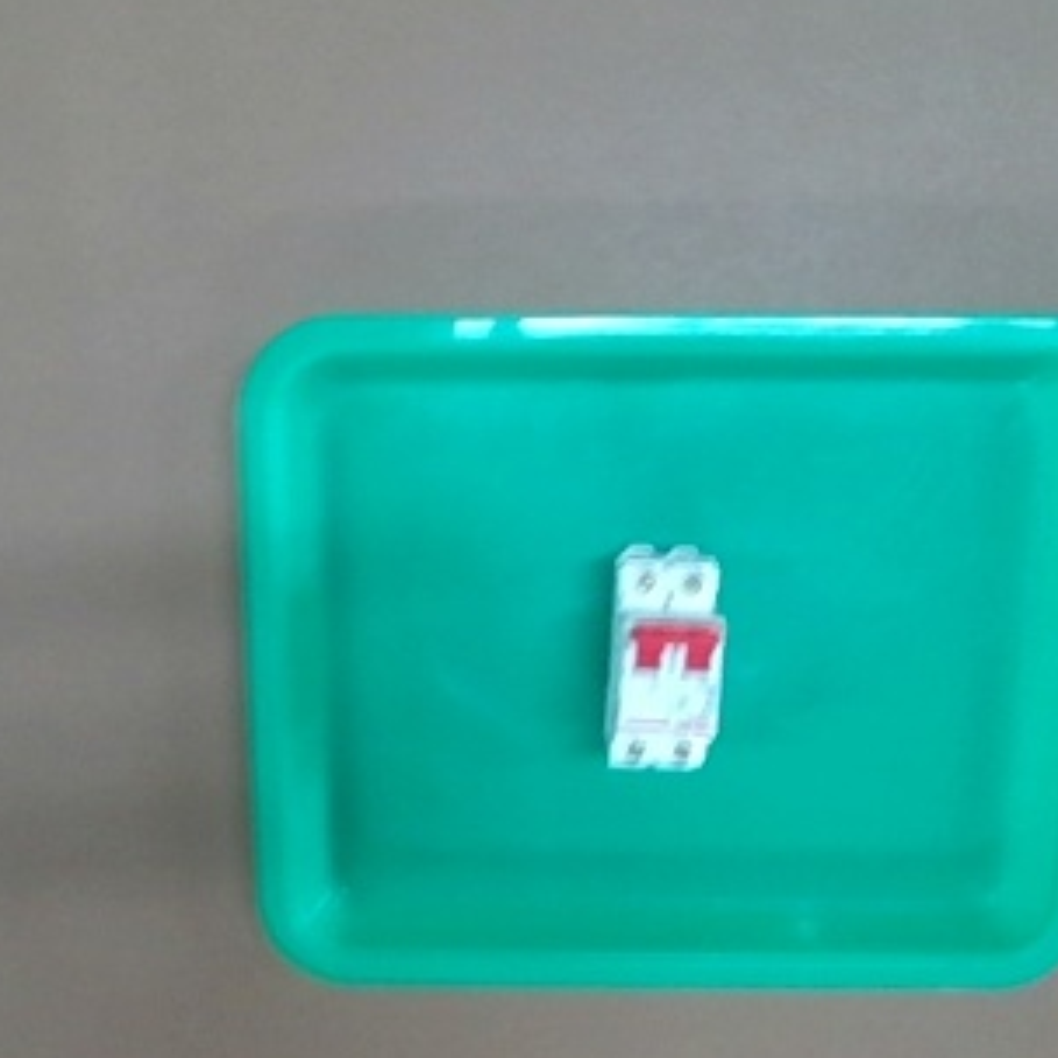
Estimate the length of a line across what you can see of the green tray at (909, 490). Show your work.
Real span ≈ 26.1 cm
Opposite edges: (691, 319), (691, 986)
Span in the image = 986 - 319 = 667 px
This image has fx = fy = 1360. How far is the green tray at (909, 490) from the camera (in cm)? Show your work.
Distance = focal length · real span / span in the image = 1360 · 26.1 / 667 = 53.2 cm
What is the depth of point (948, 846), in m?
0.554
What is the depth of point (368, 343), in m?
0.497
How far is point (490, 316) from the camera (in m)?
0.511
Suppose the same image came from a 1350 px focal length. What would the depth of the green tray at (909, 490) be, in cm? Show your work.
Distance = focal length · real span / span in the image = 1350 · 26.1 / 667 = 52.8 cm
